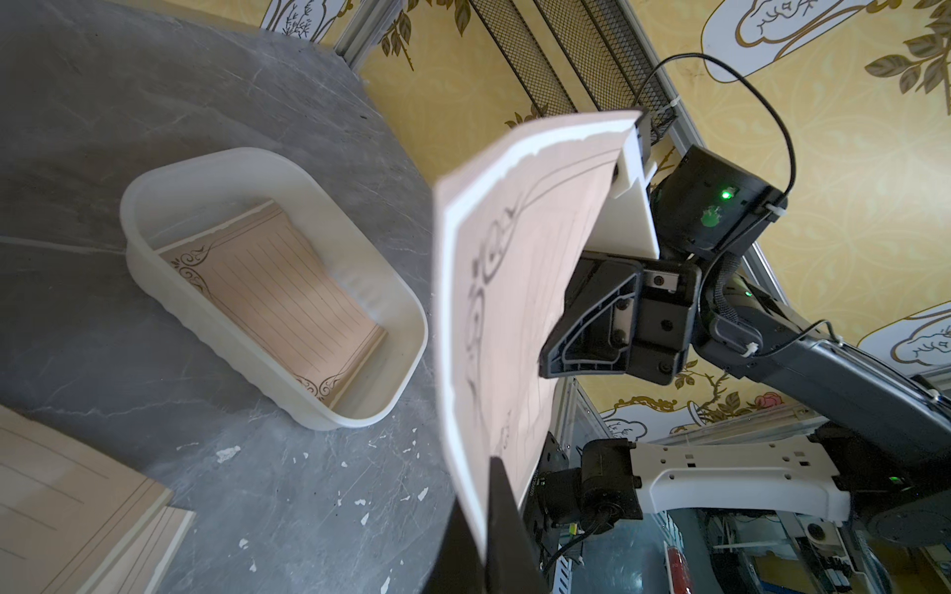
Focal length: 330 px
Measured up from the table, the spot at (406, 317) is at 4.7 cm.
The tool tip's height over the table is 24.3 cm.
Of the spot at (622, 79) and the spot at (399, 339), the spot at (399, 339) is lower.
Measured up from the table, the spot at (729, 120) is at 45.2 cm.
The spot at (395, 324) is 2.9 cm above the table.
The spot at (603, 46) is 35.4 cm above the table.
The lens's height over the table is 31.3 cm.
